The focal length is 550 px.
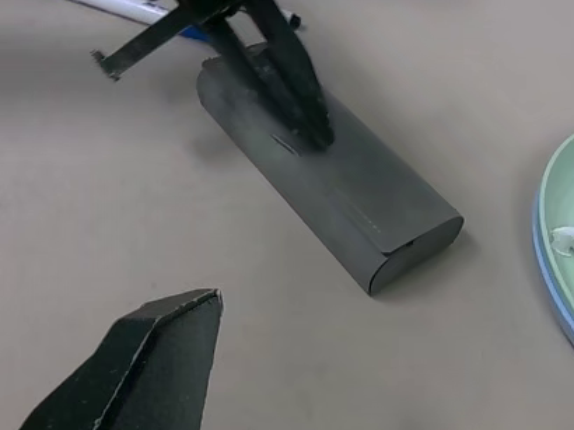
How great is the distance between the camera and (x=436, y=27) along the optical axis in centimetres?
38.6

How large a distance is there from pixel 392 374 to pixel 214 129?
0.532 ft

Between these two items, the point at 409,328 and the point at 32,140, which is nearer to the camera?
the point at 409,328

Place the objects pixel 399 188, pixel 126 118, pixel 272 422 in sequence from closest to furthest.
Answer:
pixel 272 422 < pixel 399 188 < pixel 126 118

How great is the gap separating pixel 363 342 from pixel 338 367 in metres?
0.02

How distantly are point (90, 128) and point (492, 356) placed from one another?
0.752ft

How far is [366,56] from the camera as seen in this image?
0.36 m

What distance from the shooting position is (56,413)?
65 millimetres

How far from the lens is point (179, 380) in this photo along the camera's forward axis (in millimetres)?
83

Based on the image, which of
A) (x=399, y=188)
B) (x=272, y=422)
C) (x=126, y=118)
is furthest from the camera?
(x=126, y=118)

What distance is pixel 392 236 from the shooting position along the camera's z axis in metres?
0.23

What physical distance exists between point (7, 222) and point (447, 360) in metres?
0.20

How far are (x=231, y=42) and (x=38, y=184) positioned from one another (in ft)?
0.38

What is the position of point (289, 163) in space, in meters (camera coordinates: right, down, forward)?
(0.002, -0.024, 0.261)

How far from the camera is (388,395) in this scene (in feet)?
0.69

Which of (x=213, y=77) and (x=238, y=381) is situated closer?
(x=238, y=381)

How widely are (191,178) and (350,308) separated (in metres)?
0.10

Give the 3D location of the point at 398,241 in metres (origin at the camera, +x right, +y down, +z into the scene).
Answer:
(0.046, 0.011, 0.226)

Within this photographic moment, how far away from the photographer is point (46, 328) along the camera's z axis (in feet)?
0.74

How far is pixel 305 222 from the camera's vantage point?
0.26 m

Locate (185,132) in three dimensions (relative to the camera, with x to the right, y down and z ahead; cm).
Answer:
(-5.3, -4.4, 30.2)

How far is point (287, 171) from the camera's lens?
26.2cm

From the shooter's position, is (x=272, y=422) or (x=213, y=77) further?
(x=213, y=77)
